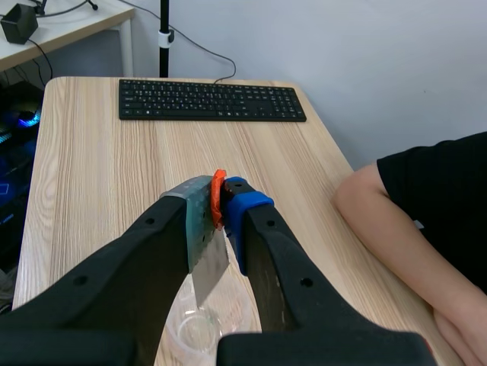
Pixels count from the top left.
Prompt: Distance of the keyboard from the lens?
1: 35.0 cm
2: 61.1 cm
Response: 2

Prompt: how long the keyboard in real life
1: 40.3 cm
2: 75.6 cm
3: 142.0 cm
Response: 1

